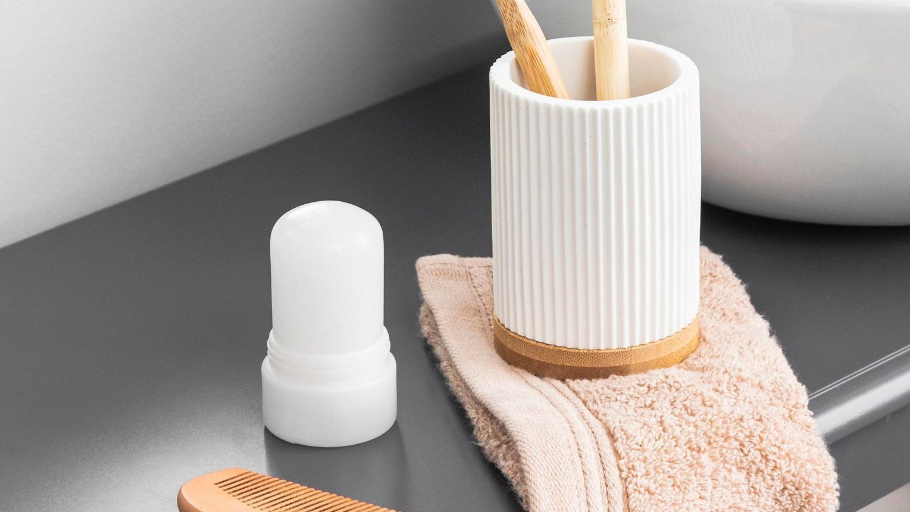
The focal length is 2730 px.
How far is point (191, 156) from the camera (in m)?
1.210
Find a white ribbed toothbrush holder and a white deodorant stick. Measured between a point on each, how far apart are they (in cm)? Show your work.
White ribbed toothbrush holder: pixel (597, 217), depth ≈ 95.0 cm
White deodorant stick: pixel (328, 330), depth ≈ 95.3 cm
Offset across the image ≈ 10.2 cm
Depth offset = 95.3 − 95.0 = 0.3 cm
Distance = √(offset across the image² + depth offset²) = √(10.2² + 0.3²) = 10.2 cm
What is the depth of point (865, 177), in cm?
105.4
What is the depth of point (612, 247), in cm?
95.3
